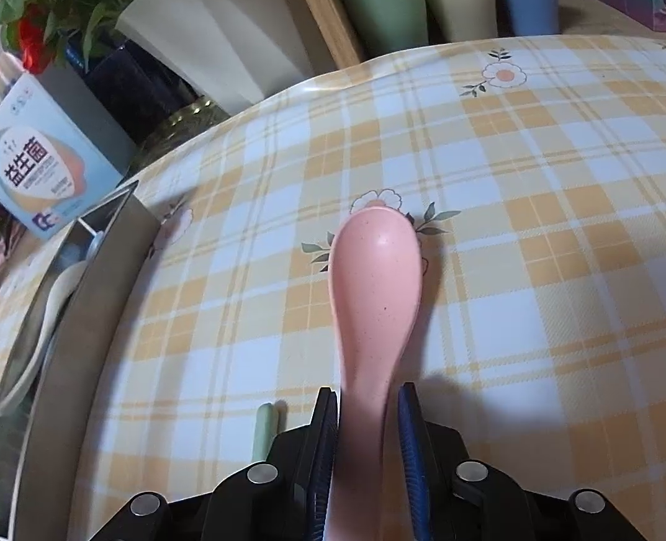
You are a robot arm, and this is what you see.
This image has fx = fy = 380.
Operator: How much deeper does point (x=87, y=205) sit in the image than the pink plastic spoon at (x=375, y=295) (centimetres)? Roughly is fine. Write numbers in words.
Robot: Thirty-seven centimetres.
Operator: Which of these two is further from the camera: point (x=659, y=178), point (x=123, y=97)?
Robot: Point (x=123, y=97).
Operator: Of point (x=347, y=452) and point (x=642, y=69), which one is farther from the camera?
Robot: Point (x=642, y=69).
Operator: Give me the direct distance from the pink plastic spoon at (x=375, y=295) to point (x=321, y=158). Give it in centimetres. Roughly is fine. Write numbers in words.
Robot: Thirteen centimetres.
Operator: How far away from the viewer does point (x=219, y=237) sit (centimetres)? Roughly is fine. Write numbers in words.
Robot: Twenty-three centimetres.
